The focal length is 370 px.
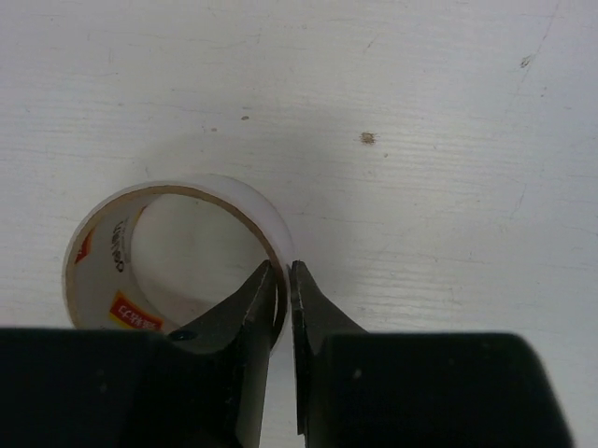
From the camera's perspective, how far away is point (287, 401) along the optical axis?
0.189m

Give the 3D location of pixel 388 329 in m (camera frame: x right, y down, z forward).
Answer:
(0.044, 0.049, 0.180)

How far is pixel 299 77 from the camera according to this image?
0.159 metres

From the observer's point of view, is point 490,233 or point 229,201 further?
point 490,233

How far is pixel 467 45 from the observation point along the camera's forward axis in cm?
15.4

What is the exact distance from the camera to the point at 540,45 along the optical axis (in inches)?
6.02

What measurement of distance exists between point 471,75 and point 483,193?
5.2 cm

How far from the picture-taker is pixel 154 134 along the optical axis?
165 millimetres

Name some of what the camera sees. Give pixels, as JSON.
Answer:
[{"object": "tape ring", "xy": [107, 257]}]

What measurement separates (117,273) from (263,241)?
3.11 inches

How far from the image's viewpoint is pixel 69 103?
164 mm

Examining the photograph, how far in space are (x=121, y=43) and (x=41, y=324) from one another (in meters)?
0.144

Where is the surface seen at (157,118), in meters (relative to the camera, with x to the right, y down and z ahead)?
(-0.064, -0.050, 0.164)

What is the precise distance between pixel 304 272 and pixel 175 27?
4.70 inches

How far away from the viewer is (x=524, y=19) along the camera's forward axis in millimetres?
151

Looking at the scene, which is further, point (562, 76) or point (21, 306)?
point (21, 306)

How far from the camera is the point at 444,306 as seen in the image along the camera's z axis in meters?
0.177

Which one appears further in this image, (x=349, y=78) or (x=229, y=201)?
(x=349, y=78)
